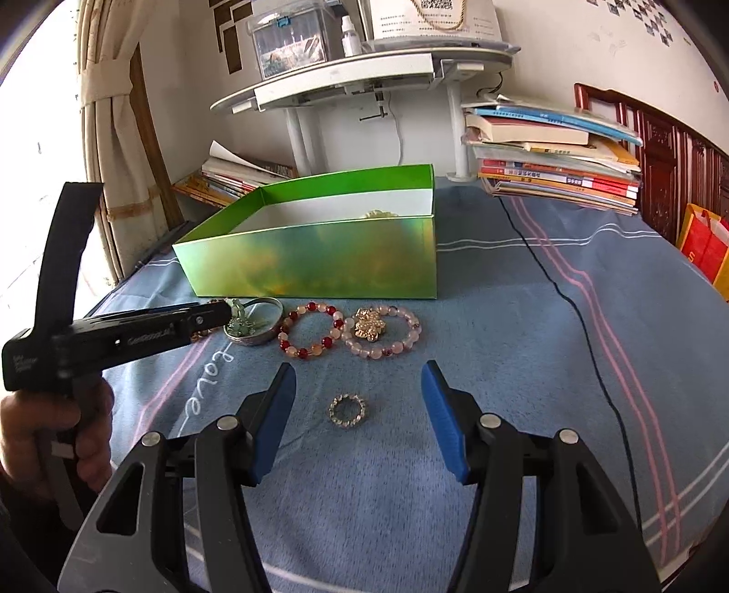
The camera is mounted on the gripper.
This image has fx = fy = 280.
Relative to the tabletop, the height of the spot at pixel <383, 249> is 1.9 in.
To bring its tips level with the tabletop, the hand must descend 1.6 in.
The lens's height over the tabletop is 5.8 in.
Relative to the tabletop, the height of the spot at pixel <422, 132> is 3.7 in.
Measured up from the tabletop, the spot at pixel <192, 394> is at 0.0 in.
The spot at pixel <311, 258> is 1.7 in above the tabletop.
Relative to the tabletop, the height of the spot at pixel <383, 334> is 0.0 in.
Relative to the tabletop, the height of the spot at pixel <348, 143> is 3.3 in.
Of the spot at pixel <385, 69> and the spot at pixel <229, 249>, the spot at pixel <229, 249> is lower.
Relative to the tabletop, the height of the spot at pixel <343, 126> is 5.1 in.
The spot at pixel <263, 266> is 1.5 in above the tabletop.
